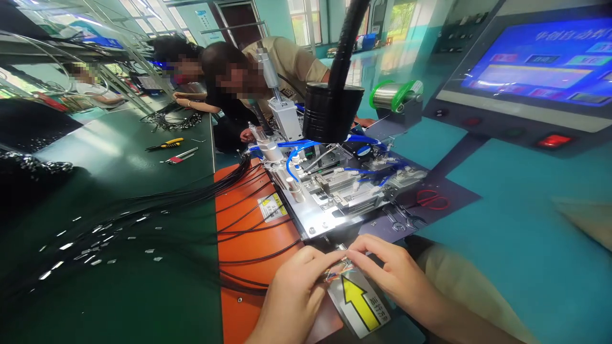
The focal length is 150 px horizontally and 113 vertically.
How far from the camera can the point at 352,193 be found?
30.8 centimetres

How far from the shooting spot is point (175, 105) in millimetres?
1351

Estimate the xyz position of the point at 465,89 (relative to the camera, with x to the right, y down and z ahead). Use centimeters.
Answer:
(26.9, -19.0, 25.9)

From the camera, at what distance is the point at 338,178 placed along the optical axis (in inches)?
13.94

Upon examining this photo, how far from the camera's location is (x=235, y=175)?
44.1 centimetres

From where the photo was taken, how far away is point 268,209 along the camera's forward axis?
0.34 meters

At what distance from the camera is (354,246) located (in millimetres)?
196

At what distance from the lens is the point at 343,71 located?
0.10 metres

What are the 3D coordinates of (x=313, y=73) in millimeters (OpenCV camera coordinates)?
(20, -539, 618)

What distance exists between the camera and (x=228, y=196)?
395mm

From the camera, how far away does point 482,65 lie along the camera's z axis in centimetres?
23.2

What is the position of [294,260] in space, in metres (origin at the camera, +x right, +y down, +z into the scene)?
(-0.017, 0.138, 0.181)
